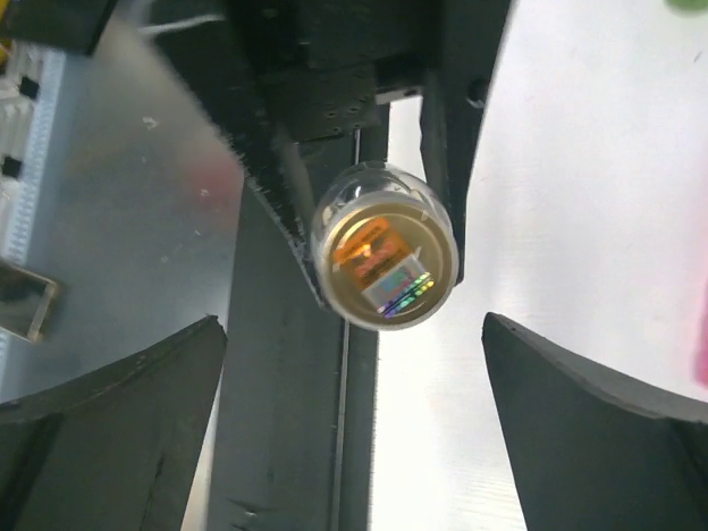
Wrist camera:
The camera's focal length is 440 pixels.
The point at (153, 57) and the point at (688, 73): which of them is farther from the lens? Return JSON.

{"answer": "point at (153, 57)"}

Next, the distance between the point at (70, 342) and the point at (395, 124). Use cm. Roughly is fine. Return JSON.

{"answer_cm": 46}

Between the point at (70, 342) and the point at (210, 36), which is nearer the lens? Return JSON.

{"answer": "point at (210, 36)"}

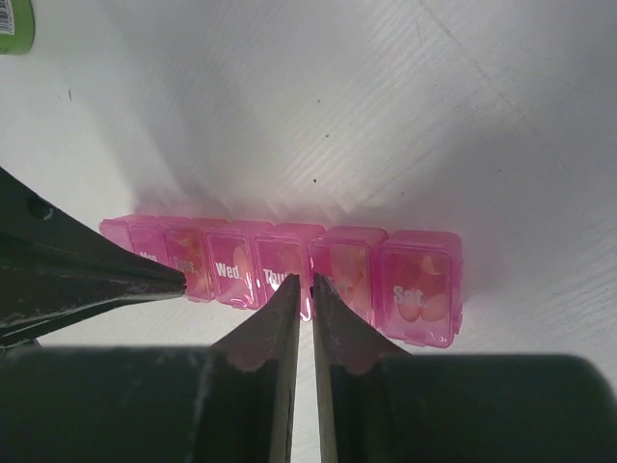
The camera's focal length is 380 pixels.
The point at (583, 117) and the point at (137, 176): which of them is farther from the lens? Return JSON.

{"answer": "point at (137, 176)"}

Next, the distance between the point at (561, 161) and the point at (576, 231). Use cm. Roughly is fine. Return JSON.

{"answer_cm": 3}

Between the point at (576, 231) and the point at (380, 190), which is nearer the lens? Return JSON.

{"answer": "point at (576, 231)"}

